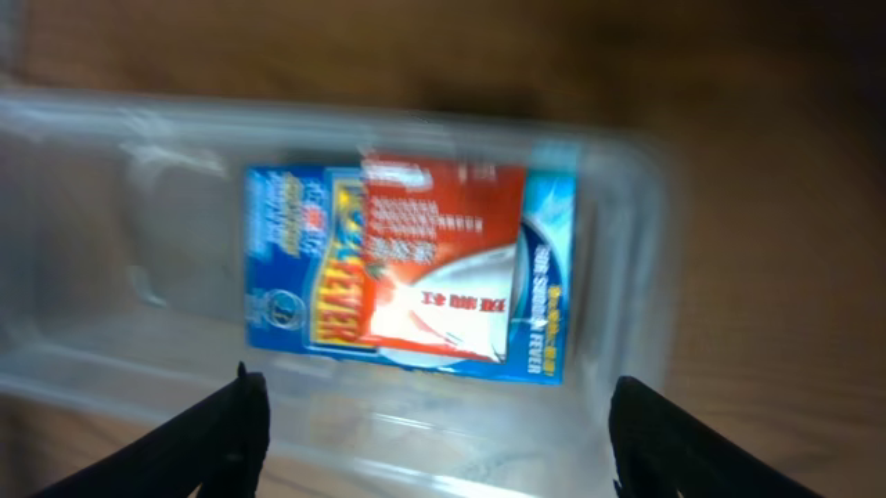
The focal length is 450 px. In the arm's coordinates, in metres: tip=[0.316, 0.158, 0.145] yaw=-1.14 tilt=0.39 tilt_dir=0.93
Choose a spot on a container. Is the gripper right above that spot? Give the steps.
Container: pixel (125, 345)
Spot straight below the gripper: (486, 306)
Gap right in the image ≈ -0.254 m
Gap up in the image ≈ -0.053 m
Image right, in the arm's axes = (cos(yaw), sin(yaw)) = (cos(-1.14), sin(-1.14)) = (0.418, -0.909)
Image up, in the arm's axes = (-sin(yaw), cos(yaw)) = (0.909, 0.418)
Move = gap right × image right + gap up × image up = -0.254 × (0.418, -0.909) + (-0.053) × (0.909, 0.418) = (-0.154, 0.209) m
New position = tip + move = (0.316, 0.158) + (-0.154, 0.209) = (0.162, 0.367) m
Length of the move = √((-0.154)² + 0.209²) = 0.260 m
Lined up (within 0.02 m)? 0.260 ≥ 0.02, so no
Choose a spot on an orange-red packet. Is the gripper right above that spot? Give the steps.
Orange-red packet: pixel (472, 194)
Spot straight below the gripper: (486, 306)
Gap right in the image ≈ -0.007 m
Gap up in the image ≈ 0.049 m
Image right, in the arm's axes = (cos(yaw), sin(yaw)) = (cos(-1.14), sin(-1.14)) = (0.418, -0.909)
Image up, in the arm's axes = (-sin(yaw), cos(yaw)) = (0.909, 0.418)
Move = gap right × image right + gap up × image up = -0.007 × (0.418, -0.909) + 0.049 × (0.909, 0.418) = (0.042, 0.027) m
New position = tip + move = (0.316, 0.158) + (0.042, 0.027) = (0.358, 0.185) m
Length of the move = √(0.042² + 0.027²) = 0.050 m
Lined up (within 0.02 m)? 0.050 ≥ 0.02, so no
